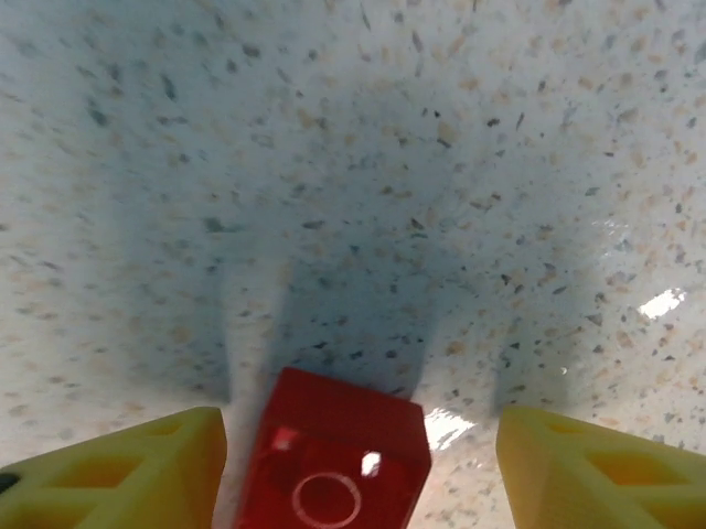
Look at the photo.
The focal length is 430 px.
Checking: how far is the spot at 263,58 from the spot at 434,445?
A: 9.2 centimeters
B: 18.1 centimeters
A
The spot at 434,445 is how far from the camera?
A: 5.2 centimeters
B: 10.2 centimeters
B
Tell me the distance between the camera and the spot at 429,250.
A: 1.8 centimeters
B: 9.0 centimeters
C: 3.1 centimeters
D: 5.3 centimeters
B
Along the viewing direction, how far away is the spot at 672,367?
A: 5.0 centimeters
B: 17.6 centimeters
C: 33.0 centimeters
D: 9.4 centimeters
D
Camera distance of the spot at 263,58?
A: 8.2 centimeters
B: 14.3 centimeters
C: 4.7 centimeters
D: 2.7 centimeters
A
